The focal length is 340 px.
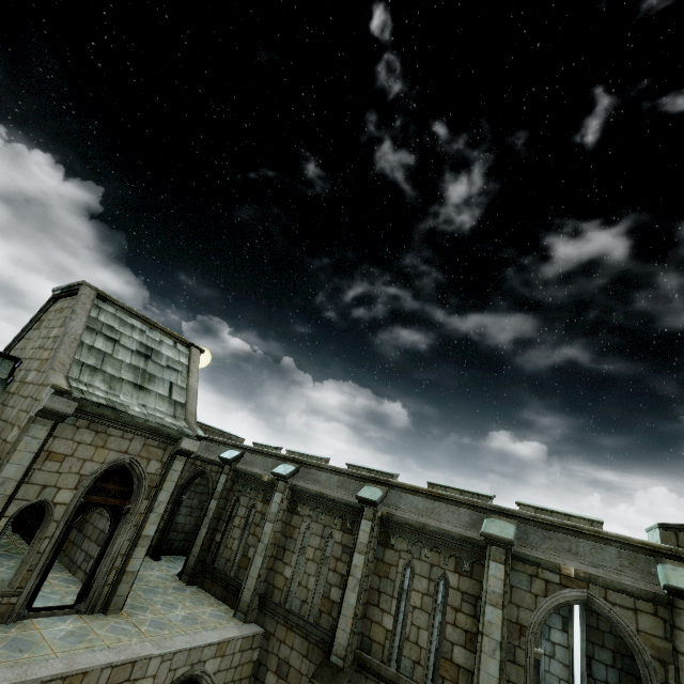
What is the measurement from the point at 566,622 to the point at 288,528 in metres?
8.80

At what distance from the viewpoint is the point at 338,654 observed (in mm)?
9227

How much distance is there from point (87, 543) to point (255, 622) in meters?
6.09

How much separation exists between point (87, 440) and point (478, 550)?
10.6 m

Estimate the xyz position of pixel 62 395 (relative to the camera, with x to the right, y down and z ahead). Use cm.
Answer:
(-661, 128, 809)

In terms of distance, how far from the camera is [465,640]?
8.38m

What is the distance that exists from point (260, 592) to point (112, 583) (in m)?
4.46

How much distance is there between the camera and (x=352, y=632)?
30.5 ft

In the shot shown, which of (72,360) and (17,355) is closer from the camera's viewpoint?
(72,360)

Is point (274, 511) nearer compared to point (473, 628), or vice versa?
point (473, 628)

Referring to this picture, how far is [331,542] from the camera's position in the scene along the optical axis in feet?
37.5

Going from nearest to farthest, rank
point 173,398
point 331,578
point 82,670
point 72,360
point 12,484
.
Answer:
point 82,670 < point 12,484 < point 72,360 < point 331,578 < point 173,398

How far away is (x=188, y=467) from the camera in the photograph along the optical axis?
15922mm

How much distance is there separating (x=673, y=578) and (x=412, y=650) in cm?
612

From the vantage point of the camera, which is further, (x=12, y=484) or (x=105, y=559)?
(x=105, y=559)

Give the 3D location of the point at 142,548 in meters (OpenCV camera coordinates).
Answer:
(-5.73, 5.95, 9.84)

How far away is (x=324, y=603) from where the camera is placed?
10398mm

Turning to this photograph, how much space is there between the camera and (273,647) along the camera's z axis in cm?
1048

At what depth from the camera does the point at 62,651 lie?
7207 millimetres

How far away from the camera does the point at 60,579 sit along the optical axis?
33.7 ft

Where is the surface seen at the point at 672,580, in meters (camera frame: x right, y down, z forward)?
(6.52, 4.71, 6.75)

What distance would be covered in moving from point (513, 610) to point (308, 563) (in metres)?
6.12

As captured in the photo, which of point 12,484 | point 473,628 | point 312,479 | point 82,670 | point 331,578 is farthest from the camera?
point 312,479
